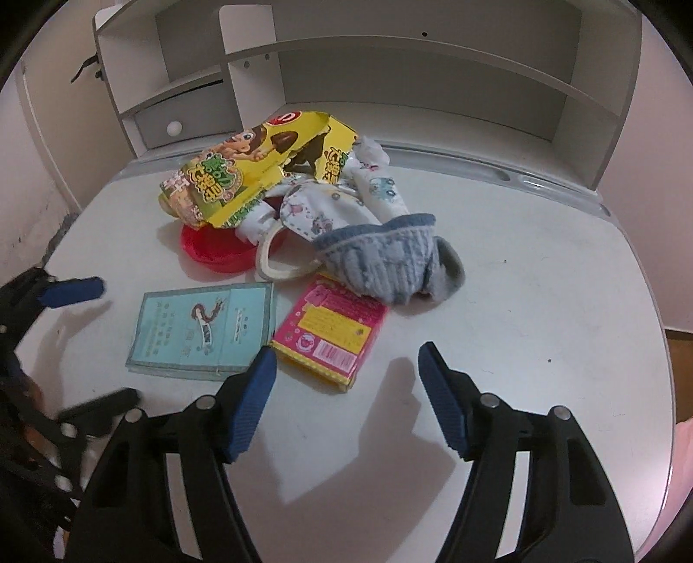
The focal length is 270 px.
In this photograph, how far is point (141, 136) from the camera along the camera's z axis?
1.033 ft

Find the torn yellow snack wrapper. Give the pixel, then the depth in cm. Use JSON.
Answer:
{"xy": [243, 173], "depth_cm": 16.4}

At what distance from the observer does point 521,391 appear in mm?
115

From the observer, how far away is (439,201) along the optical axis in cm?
20.2

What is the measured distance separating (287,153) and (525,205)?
212 mm

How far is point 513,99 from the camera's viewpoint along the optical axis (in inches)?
11.06

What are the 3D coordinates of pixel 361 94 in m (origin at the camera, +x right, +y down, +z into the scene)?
(0.021, -0.301, 0.346)

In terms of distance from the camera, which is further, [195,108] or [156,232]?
[195,108]

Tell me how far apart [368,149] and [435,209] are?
0.245 ft

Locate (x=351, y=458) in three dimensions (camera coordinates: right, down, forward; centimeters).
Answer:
(0.1, 8.1, 10.4)

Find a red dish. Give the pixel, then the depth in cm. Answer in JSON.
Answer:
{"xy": [208, 249], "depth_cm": 17.3}

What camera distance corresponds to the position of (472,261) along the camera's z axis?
0.17m

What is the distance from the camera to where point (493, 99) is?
0.29m

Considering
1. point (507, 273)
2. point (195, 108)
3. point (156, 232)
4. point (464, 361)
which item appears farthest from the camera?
point (195, 108)

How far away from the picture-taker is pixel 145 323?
0.482 ft

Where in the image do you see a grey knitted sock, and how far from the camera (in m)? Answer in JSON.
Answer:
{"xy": [390, 264], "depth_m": 0.126}

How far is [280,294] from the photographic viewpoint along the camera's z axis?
0.16 m

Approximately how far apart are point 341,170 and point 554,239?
0.19 m

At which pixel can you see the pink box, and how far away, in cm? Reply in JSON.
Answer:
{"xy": [334, 334], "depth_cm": 12.4}

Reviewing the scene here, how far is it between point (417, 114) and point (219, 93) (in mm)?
277

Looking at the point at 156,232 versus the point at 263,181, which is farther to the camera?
the point at 156,232
